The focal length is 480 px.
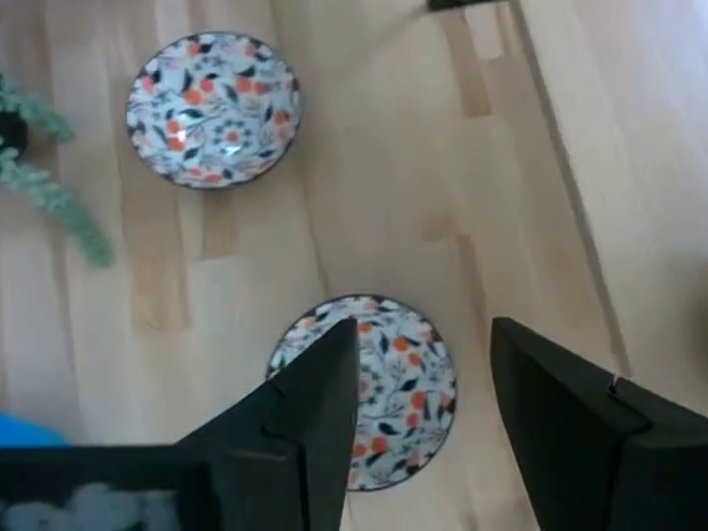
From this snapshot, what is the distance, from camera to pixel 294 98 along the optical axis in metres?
0.35

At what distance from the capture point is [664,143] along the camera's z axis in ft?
0.76

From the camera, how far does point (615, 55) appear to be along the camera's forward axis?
242 mm

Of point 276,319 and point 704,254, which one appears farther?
point 276,319

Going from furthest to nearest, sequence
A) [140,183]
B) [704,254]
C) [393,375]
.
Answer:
[140,183] → [393,375] → [704,254]

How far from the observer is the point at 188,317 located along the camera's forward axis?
368mm

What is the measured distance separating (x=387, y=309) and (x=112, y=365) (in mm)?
207

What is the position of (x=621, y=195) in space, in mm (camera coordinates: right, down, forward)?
(133, -35, 227)

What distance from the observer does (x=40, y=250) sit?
0.38 metres

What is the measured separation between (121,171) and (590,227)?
34.5cm

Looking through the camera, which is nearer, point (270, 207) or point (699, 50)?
point (699, 50)

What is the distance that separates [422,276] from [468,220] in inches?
2.34

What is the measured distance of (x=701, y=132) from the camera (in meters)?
0.23

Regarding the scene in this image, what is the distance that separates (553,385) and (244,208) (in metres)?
0.34

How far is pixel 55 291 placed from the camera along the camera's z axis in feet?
1.22

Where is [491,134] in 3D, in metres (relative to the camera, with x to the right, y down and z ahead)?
(0.116, -0.109, 0.393)

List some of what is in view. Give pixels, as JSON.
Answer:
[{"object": "patterned bowl", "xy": [365, 387]}]

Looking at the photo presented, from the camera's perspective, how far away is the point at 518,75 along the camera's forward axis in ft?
1.32
